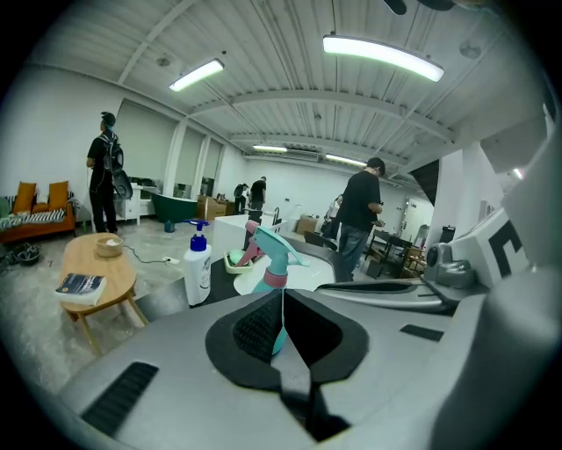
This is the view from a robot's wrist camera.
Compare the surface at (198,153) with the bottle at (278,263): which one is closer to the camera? The bottle at (278,263).
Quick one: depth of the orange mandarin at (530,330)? There isn't an orange mandarin in this view.
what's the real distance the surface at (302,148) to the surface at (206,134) 3.01 m.
